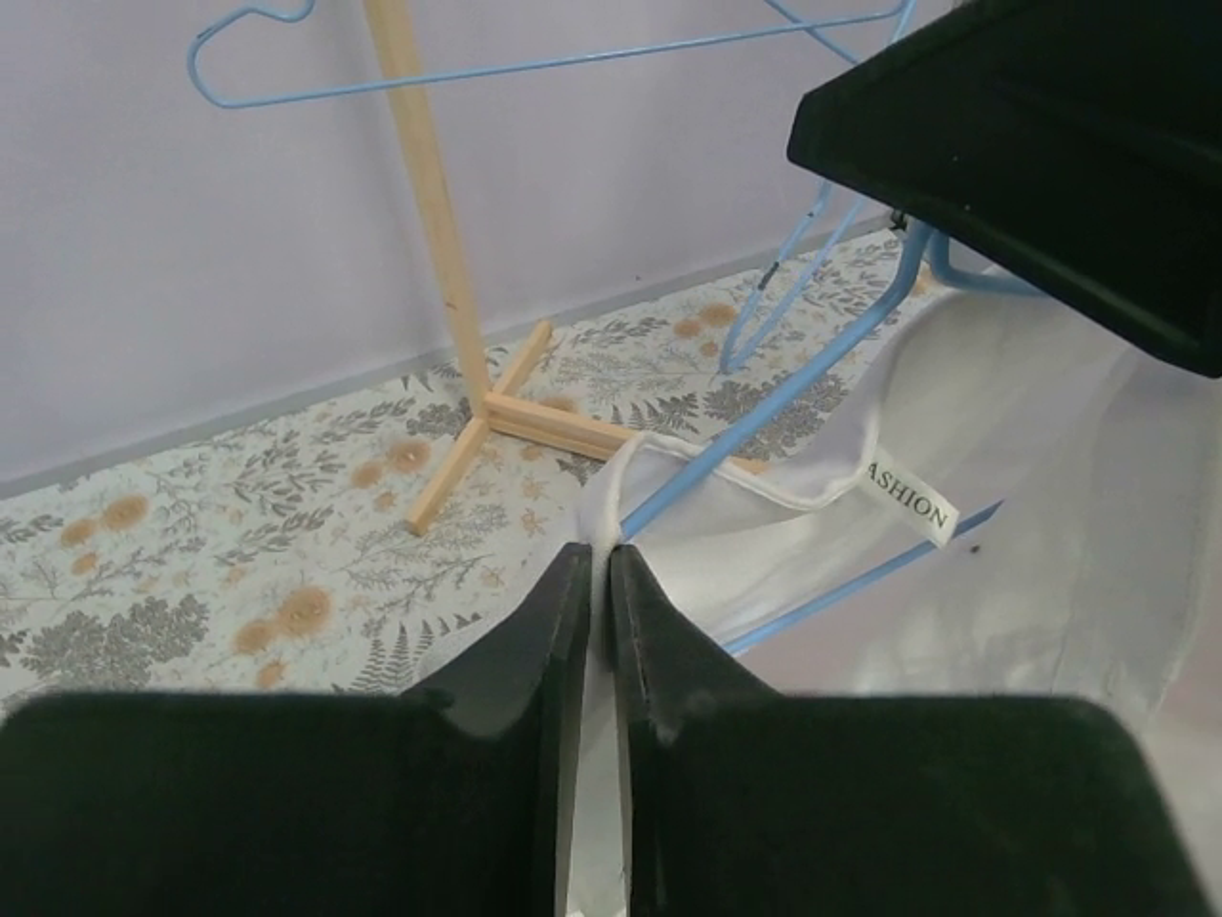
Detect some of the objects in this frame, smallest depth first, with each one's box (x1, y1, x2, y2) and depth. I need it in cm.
1. wooden rack: [365, 0, 636, 535]; 68.2 cm
2. blue clothes hanger: [720, 0, 915, 373]; 76.7 cm

